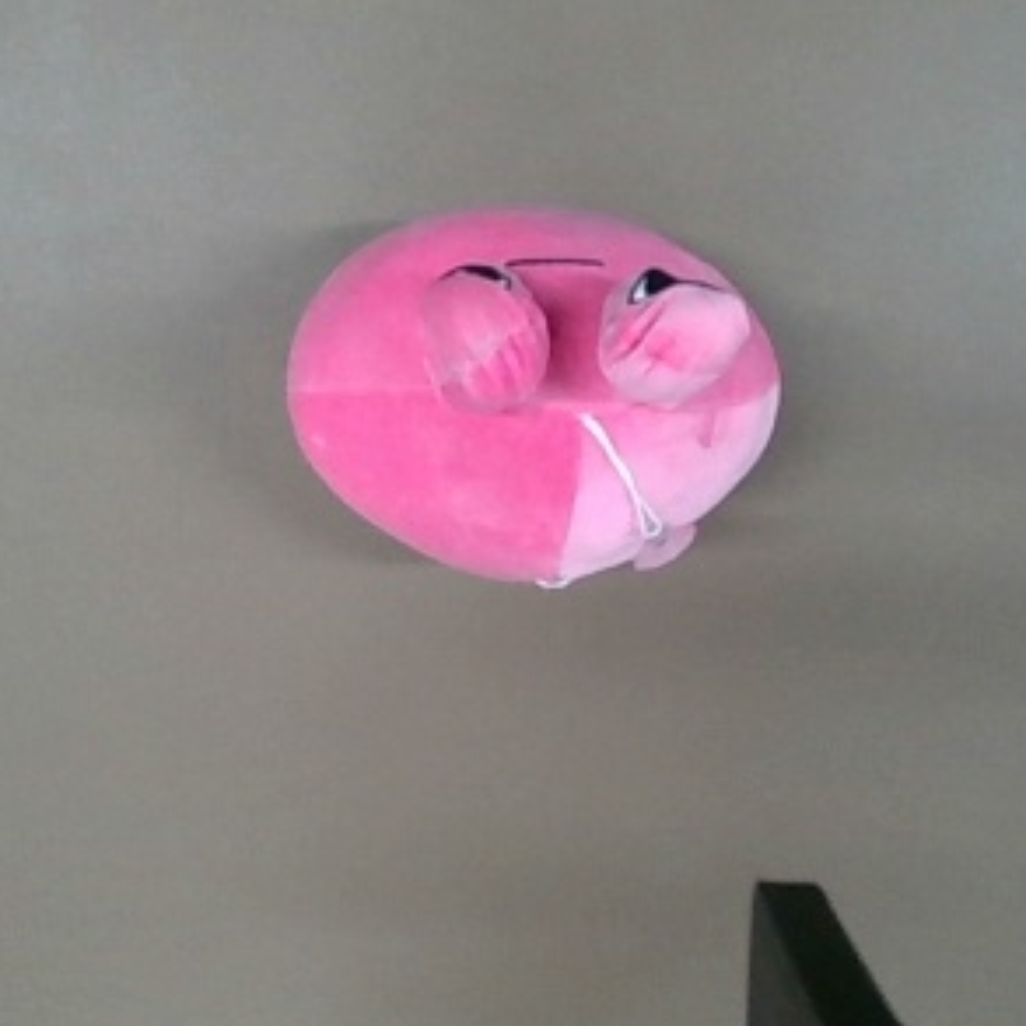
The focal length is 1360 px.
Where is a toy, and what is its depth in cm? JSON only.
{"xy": [530, 390], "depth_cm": 42.9}
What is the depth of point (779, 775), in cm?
63.4
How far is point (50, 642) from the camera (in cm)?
61.6
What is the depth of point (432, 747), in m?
0.628
